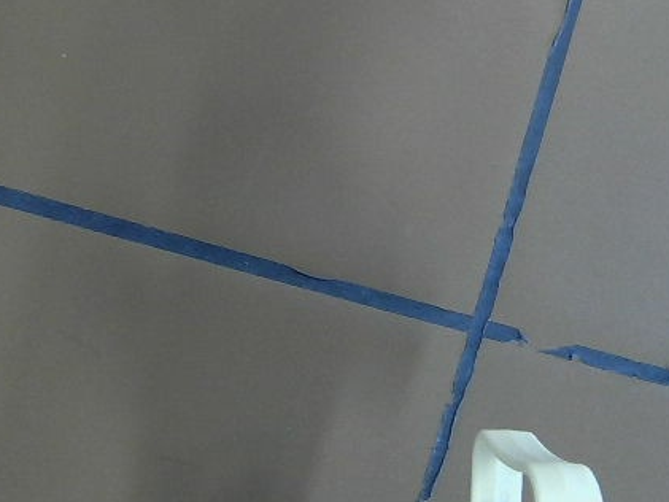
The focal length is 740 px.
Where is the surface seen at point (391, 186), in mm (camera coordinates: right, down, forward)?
(31, -35, 403)

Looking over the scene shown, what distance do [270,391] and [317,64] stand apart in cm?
17.9

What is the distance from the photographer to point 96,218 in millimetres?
386

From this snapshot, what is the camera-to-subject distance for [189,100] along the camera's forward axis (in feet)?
1.268

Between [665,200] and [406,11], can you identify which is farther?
[665,200]

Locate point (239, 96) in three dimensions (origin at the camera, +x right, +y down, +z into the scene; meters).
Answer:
(-0.050, -0.082, 0.389)

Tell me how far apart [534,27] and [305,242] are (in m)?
0.172

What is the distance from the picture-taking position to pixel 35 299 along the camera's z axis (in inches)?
15.22

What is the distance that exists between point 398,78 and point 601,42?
117 mm

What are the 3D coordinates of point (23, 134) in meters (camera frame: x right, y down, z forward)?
(-0.160, -0.060, 0.378)

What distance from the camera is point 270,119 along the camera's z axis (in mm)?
392

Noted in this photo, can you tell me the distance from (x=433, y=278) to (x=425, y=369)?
51mm

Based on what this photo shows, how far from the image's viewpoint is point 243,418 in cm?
40.5

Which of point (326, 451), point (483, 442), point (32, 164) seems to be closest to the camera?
point (483, 442)

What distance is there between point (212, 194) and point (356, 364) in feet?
0.401

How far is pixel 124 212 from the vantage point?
1.273 feet

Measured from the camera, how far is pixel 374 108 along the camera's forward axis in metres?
0.398

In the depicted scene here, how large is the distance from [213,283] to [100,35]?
5.54 inches

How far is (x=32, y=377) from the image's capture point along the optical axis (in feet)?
1.279

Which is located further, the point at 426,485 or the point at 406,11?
the point at 426,485

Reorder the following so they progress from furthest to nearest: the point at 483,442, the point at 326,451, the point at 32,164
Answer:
the point at 326,451, the point at 32,164, the point at 483,442

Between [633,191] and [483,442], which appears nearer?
[483,442]

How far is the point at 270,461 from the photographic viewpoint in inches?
16.10
